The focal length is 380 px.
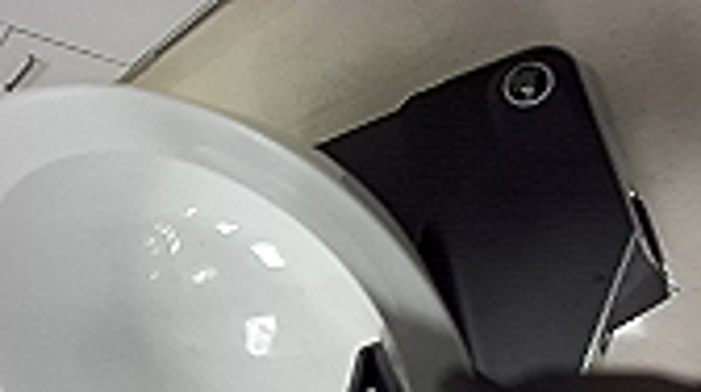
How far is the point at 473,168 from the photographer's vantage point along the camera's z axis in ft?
1.526

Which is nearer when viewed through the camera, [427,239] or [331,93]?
[427,239]

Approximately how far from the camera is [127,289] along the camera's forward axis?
171mm

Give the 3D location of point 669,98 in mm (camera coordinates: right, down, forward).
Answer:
(500, -154, 588)

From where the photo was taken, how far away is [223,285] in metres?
0.172

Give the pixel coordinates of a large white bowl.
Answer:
(156, 273)

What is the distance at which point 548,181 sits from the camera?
41.9 cm

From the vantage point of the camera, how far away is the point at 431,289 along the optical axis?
14.1 centimetres

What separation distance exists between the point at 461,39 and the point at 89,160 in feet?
2.582

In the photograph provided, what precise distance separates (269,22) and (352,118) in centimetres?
44.4

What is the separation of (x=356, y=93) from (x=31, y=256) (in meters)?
0.820

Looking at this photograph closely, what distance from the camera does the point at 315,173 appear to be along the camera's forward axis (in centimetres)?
13.5

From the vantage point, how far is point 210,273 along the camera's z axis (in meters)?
0.171

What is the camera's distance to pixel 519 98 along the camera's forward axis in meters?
0.445

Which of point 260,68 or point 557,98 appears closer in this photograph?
point 557,98

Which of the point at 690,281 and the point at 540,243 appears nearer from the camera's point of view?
the point at 540,243

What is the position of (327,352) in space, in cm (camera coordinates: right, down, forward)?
(-1.0, 7.2, 17.3)

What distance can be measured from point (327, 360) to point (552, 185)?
349 millimetres
